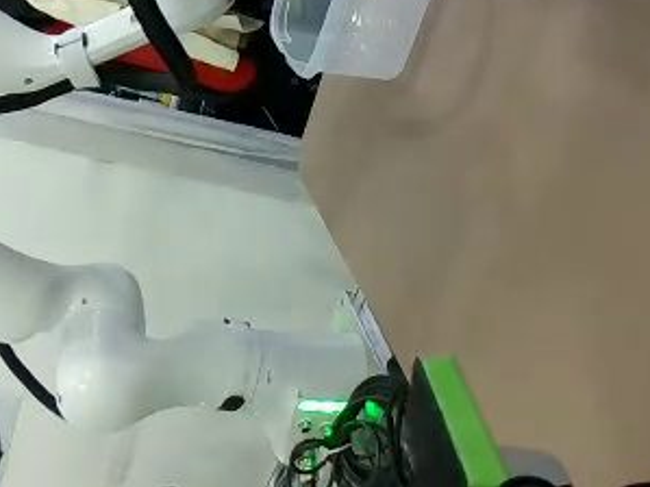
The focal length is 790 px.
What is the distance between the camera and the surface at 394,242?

That's 73.1 cm.

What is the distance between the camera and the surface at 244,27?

That's 199.8 cm.

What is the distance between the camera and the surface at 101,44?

That's 67.8 cm.

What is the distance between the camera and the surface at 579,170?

That's 49.7 cm.

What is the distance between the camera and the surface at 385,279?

That's 73.7 cm.

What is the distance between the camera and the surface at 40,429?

That's 222.0 cm.

